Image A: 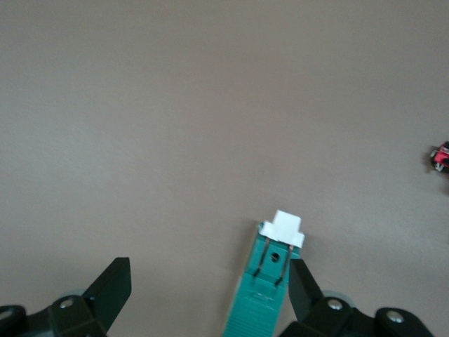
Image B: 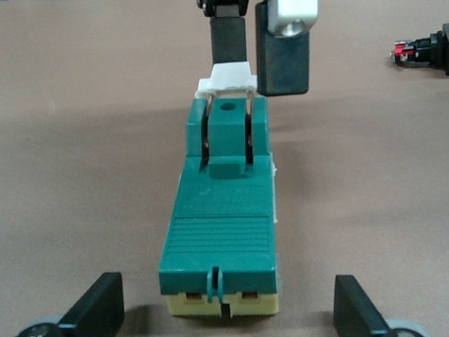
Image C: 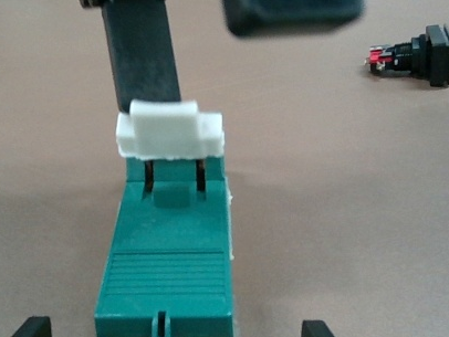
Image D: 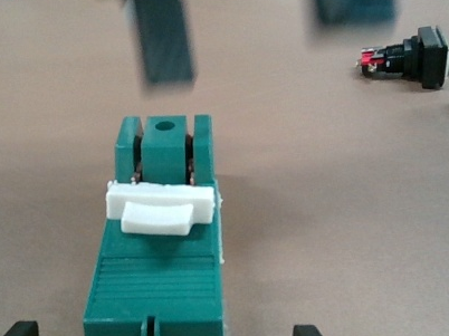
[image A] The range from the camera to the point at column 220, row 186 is 31 centimetres.
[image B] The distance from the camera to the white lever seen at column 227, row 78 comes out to 21 centimetres.
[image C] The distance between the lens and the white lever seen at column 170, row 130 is 17 centimetres.
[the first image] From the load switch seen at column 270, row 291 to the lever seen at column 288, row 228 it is 6 centimetres.
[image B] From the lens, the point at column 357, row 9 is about 49 centimetres away.
